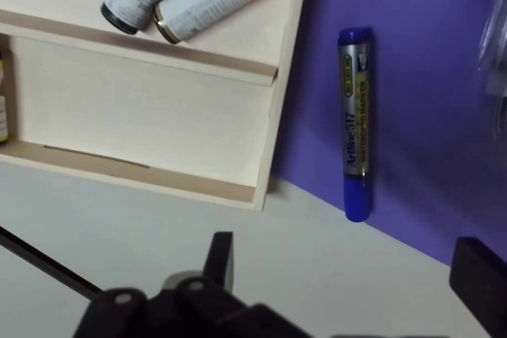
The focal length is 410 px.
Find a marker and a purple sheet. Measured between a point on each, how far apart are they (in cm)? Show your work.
Marker: at (354, 122), depth ≈ 25.5 cm
Purple sheet: at (422, 140), depth ≈ 27.3 cm
Difference in the image plane ≈ 5.0 cm
Depth difference = 27.3 - 25.5 = 1.8 cm
Distance = √(difference in the image plane² + depth difference²) = √(5.0² + 1.8²) = 5.3 cm
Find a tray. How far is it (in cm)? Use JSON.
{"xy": [144, 111], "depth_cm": 28.2}
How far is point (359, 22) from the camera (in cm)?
24.5
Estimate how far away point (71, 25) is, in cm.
25.9
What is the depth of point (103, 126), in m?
0.291
